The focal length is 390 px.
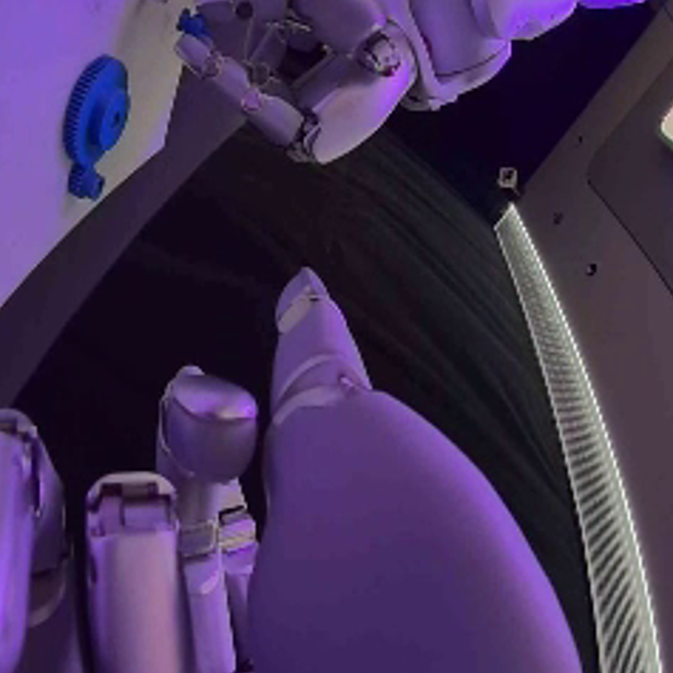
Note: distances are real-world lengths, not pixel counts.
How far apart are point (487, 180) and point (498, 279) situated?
2.873ft

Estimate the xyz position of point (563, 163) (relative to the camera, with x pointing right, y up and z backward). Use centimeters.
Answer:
(181.7, 118.7, -276.8)

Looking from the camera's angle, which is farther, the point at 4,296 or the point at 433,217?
the point at 433,217

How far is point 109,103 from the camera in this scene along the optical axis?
0.688 feet

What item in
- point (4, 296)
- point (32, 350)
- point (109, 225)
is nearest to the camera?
point (4, 296)

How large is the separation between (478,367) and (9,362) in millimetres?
1658

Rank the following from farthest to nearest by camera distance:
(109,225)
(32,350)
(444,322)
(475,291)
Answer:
(475,291) > (444,322) > (109,225) > (32,350)

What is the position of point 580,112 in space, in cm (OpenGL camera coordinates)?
(209.9, 164.4, -285.1)

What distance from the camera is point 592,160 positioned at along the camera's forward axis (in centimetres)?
252.6

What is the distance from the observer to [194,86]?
412mm

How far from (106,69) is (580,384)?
2396mm

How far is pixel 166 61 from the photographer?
292mm

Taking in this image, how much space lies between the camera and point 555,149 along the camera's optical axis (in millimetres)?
2919

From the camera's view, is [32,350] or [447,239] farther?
[447,239]

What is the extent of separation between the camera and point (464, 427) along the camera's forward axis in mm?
1324

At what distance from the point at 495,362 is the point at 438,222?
2.636ft

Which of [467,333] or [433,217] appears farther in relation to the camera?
[433,217]

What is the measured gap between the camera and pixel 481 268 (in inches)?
94.29

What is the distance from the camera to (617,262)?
2.04m

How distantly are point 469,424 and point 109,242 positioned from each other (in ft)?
4.22

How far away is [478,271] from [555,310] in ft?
1.93

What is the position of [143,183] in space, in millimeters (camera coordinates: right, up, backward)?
(-210, 147, -391)

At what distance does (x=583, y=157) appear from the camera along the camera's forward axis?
2.61m
